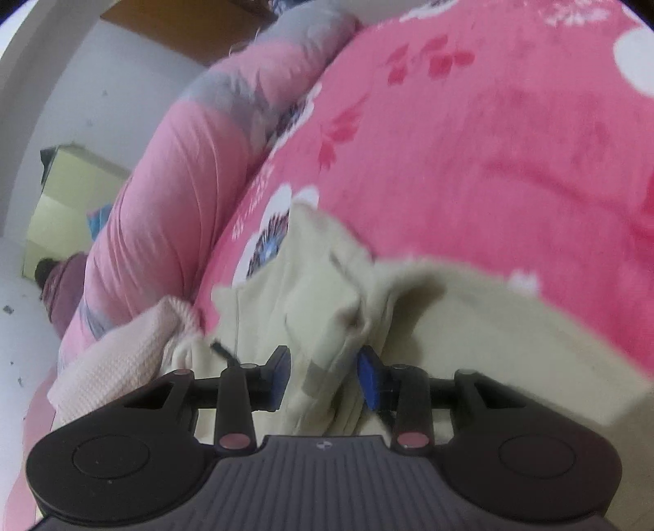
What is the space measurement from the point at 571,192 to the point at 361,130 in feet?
0.970

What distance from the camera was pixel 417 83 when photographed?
295 mm

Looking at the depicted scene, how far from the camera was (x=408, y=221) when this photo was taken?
8.85 inches

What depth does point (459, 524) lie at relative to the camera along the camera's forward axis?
0.109 ft

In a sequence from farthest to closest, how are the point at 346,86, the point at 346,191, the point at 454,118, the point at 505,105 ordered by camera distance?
the point at 346,86 → the point at 346,191 → the point at 454,118 → the point at 505,105

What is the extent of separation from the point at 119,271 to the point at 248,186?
1.148 feet

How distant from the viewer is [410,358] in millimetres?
140

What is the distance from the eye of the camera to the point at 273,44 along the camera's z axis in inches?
24.35

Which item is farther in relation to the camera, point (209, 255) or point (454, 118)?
point (209, 255)

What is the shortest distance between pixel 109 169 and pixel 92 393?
1.879 metres

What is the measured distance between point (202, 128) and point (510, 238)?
628 mm

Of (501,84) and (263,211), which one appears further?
(263,211)

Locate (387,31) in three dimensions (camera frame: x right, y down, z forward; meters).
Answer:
(0.127, -0.500, 0.452)

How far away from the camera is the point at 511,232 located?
147mm

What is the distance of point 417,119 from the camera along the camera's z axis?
0.271 meters

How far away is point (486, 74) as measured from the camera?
0.205m

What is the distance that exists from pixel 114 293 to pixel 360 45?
0.798m

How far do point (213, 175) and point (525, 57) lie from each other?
0.593 metres

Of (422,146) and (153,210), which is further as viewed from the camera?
(153,210)

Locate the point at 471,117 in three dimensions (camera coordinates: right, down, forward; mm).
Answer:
(121, -134, 206)

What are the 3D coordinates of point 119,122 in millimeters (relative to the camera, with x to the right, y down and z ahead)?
(-1525, -1177, 1672)

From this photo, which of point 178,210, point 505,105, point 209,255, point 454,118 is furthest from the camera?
point 209,255

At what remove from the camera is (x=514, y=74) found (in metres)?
0.175
